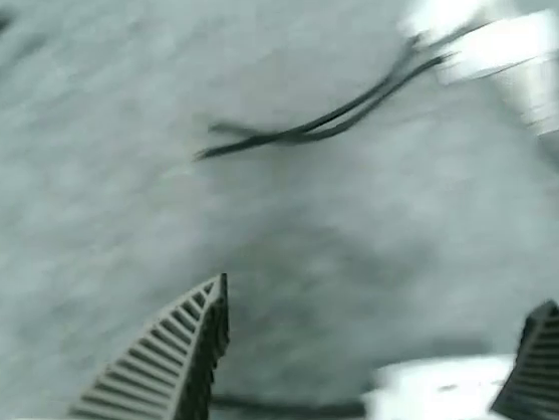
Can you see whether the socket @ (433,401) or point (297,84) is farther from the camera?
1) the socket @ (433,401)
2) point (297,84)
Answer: 2
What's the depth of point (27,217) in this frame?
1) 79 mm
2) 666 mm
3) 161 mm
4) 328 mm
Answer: 3
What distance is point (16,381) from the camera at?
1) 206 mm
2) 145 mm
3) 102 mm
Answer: 2
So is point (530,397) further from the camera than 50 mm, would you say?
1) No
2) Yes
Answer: 2
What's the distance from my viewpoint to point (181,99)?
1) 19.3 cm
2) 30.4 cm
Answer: 1
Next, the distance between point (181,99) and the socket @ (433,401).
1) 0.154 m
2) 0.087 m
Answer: 1
